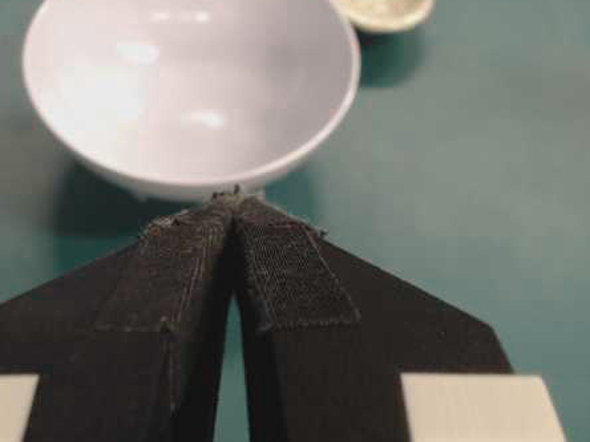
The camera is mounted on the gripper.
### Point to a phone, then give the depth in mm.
I don't see the phone anywhere in the frame.

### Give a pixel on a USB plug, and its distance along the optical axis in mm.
This image doesn't seem to have a USB plug in it.

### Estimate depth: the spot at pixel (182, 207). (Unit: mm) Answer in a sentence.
From the look of it, the spot at pixel (182, 207) is 353 mm from the camera.

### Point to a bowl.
(193, 61)

